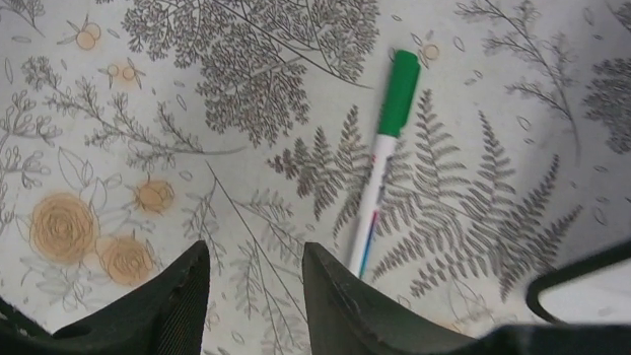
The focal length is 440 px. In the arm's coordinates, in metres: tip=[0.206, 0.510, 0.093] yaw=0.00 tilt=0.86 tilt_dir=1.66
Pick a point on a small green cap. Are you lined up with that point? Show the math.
Small green cap: at (406, 67)
Going straight down, the gripper lands at: (275, 230)
Error right in the image ≈ 0.065 m
Error up in the image ≈ 0.080 m
Image right, in the arm's axes = (cos(yaw), sin(yaw)) = (cos(0.00), sin(0.00)) = (1.000, 0.000)
Image up, in the arm's axes = (-sin(yaw), cos(yaw)) = (0.000, 1.000)
Move = error right · image right + error up · image up = 0.065 · (1.000, 0.000) + 0.080 · (0.000, 1.000) = (0.065, 0.080) m
Goal = tip + move = (0.206, 0.510) + (0.065, 0.080) = (0.271, 0.590) m
Length of the move = √(0.065² + 0.080²) = 0.103 m
Lined up (within 0.02 m)? 0.103 ≥ 0.02, so no
